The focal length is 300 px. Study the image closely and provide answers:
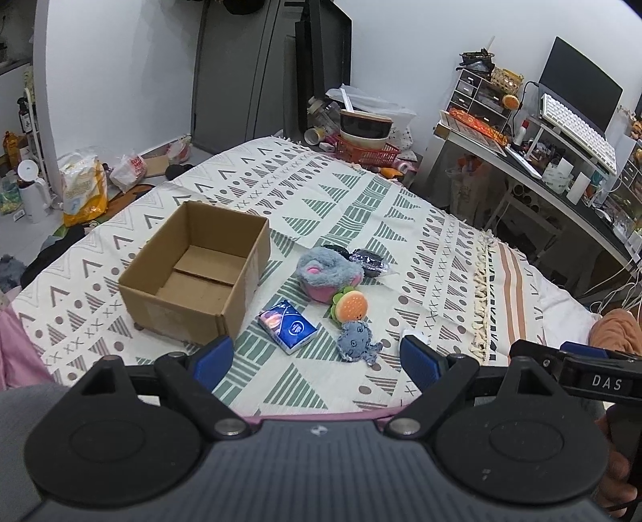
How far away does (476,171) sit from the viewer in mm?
931

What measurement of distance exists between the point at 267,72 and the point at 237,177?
2.976ft

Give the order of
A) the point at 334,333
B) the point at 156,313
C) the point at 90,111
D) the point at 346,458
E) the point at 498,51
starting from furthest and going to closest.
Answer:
the point at 90,111 > the point at 498,51 > the point at 334,333 > the point at 156,313 > the point at 346,458

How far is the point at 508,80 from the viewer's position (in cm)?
72.0

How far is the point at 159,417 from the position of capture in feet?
0.19

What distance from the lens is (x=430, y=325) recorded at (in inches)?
18.69

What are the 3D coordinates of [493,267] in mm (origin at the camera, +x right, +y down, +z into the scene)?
(423, -1, 635)

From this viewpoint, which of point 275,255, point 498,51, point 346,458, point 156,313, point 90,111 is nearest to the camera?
point 346,458

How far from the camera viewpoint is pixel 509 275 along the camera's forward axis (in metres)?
0.61

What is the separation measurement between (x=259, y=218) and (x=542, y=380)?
0.42m

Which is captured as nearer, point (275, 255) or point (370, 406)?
point (370, 406)

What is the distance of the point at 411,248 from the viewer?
1.988 feet

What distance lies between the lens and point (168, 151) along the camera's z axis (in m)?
1.45

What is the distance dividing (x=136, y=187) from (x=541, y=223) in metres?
1.79

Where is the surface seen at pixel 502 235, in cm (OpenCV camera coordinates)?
(76.8, -13.7, 107.2)

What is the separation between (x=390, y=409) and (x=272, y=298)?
0.776 feet

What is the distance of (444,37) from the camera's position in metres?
0.80

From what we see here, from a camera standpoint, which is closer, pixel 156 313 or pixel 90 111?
pixel 156 313

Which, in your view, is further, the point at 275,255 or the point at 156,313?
the point at 275,255

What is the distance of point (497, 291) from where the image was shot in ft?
1.90

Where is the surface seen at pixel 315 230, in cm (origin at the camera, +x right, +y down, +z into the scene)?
(-0.5, -7.5, 59.3)

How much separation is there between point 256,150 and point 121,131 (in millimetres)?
954

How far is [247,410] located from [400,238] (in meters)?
0.46
